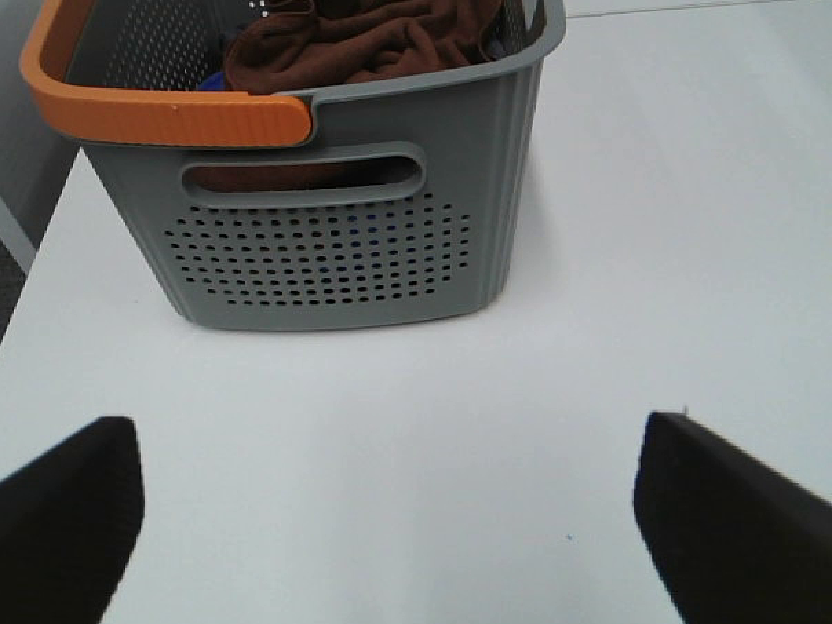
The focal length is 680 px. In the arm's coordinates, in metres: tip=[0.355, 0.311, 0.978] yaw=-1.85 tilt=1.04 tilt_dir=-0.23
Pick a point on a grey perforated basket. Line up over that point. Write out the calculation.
Grey perforated basket: at (351, 252)
Where the gripper would land: below the picture
Offset right in the picture ≈ -0.031 m
Offset up in the picture ≈ 0.202 m
Picture right, in the arm's axes = (cos(yaw), sin(yaw)) = (cos(-1.85), sin(-1.85)) = (-0.276, -0.961)
Picture up, in the arm's axes = (-sin(yaw), cos(yaw)) = (0.961, -0.276)
Move = offset right * picture right + offset up * picture up = -0.031 * (-0.276, -0.961) + 0.202 * (0.961, -0.276) = (0.203, -0.026) m
Target = tip + move = (0.355, 0.311) + (0.203, -0.026) = (0.558, 0.285) m
Length of the move = sqrt(0.203^2 + (-0.026)^2) = 0.205 m
Lined up before moving (within 0.02 m)? 0.205 >= 0.02, so no
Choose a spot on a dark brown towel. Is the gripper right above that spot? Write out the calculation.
Dark brown towel: at (365, 36)
Where the gripper would land: below the picture
Offset right in the picture ≈ -0.024 m
Offset up in the picture ≈ 0.360 m
Picture right, in the arm's axes = (cos(yaw), sin(yaw)) = (cos(-1.85), sin(-1.85)) = (-0.276, -0.961)
Picture up, in the arm's axes = (-sin(yaw), cos(yaw)) = (0.961, -0.276)
Move = offset right * picture right + offset up * picture up = -0.024 * (-0.276, -0.961) + 0.360 * (0.961, -0.276) = (0.353, -0.076) m
Target = tip + move = (0.355, 0.311) + (0.353, -0.076) = (0.708, 0.235) m
Length of the move = sqrt(0.353^2 + (-0.076)^2) = 0.361 m
Lined up (within 0.02 m)? 0.361 >= 0.02, so no
